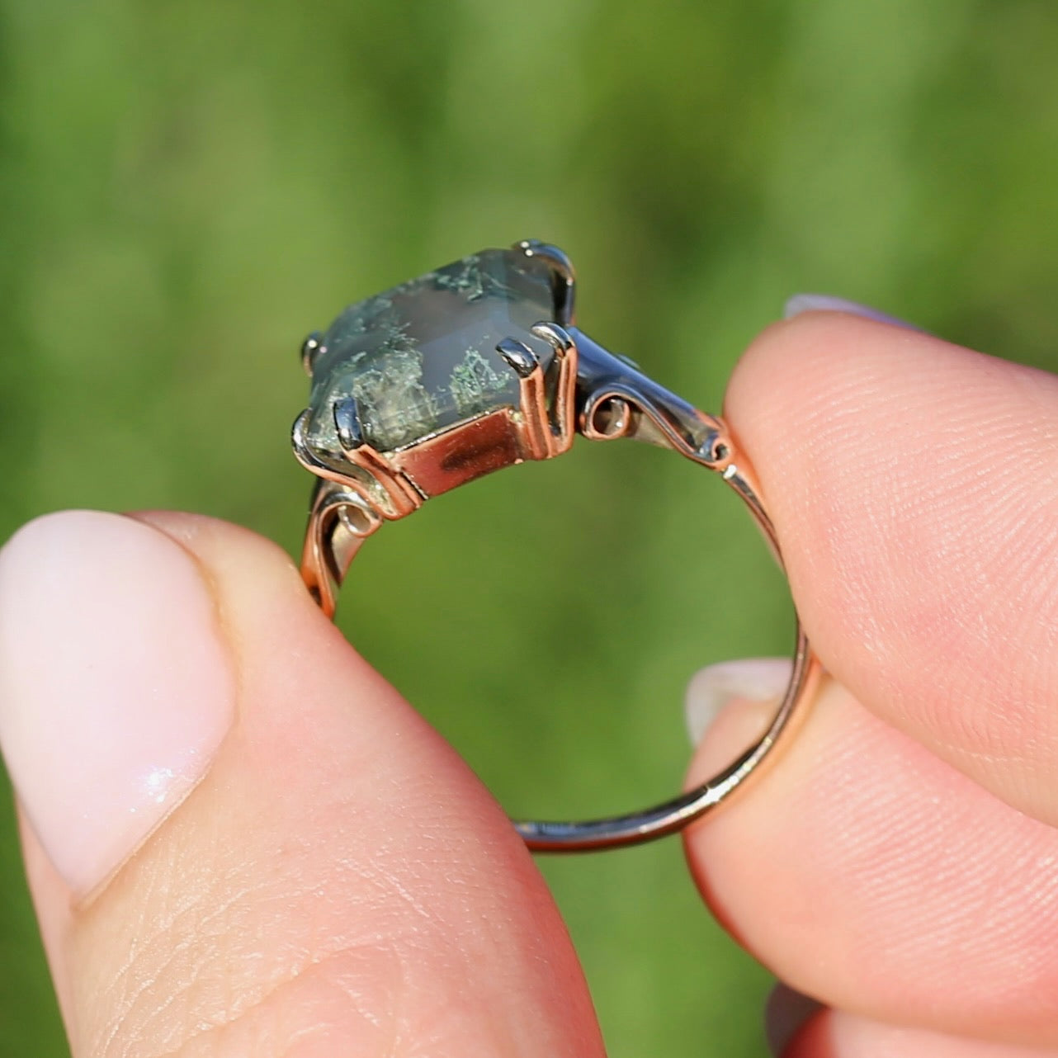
The ring shank: how wide (inches)?
0.8 inches
What's the distance to the ring shank from the camera position?
A) 3.1 inches B) 5.1 inches C) 8.5 inches
A
